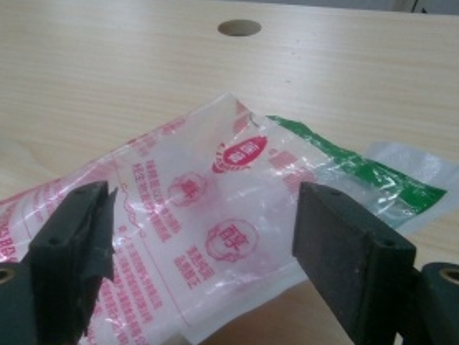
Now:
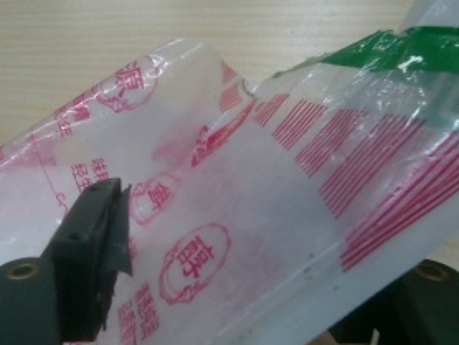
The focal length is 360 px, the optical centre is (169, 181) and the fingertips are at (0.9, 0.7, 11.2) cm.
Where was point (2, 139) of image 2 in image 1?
[45, 161]
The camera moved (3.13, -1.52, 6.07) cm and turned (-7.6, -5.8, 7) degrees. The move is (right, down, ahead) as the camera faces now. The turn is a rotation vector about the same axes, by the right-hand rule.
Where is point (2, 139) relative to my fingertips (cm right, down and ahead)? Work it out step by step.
Match in image 1: (45, 161)
Lens distortion: small
Without the rotation = (45, 161) rotated by (7.6, 5.8, -7) degrees = (79, 127)
Shift in x = 79 - 2 = 77 px
Pixels from centre = 79 - 169 = -90 px
Depth = (focal length * move right - pixels from centre * move ahead) / shift = (360 * 3.13 - (-90) * 6.07) / 77 = (1126.8 - (-546.3)) / 77 = 1673.1 / 77 = 21.7 cm
Right of the camera = (x - centre x) * depth / focal length = (2 - 169) * 21.7 / 360 = -10.1 cm
Down from the camera = (y - centre y) * depth / focal length = (139 - 181) * 21.7 / 360 = -2.5 cm
From the fingertips = (right, down, depth) - fingertips = (-10.1, -2.5, 21.7) - (0.9, 0.7, 11.2) = (-11.0, -3.2, 10.5) cm
Would the fingertips close on that exact spot? no
